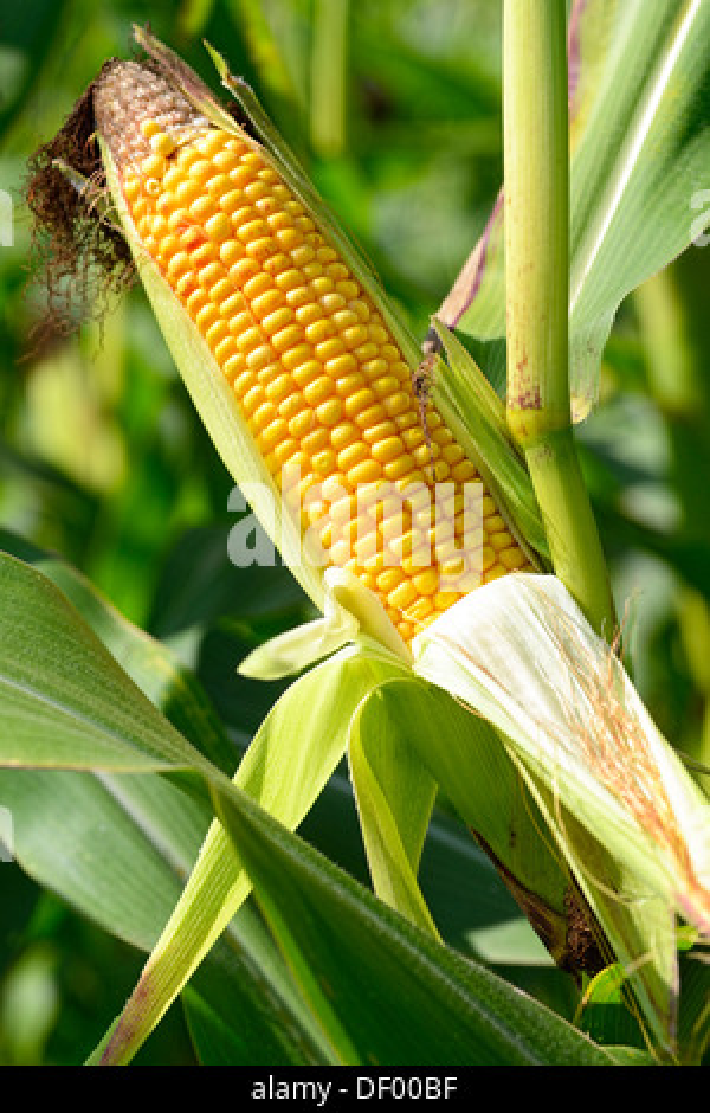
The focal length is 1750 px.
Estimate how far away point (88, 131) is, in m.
0.556
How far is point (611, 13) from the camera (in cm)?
58.9
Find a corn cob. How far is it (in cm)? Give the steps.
Location: (299, 351)
Endpoints: (119, 62), (460, 597)
Apparent size = √((460 − 119)² + (597 − 62)²) = 634 px
Physical size ≈ 18.1 cm
Distance from the camera = focal length × physical size ÷ apparent size = 1750 × 18.1 ÷ 634 = 50.0 cm
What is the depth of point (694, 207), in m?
0.531
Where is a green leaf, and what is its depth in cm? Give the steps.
Location: (285, 794)
Endpoints: (110, 1059), (356, 657)
Apparent size = √((356 − 110)² + (1059 − 657)²) = 471 px
Physical size ≈ 12.6 cm
Distance from the camera = focal length × physical size ÷ apparent size = 1750 × 12.6 ÷ 471 = 46.8 cm
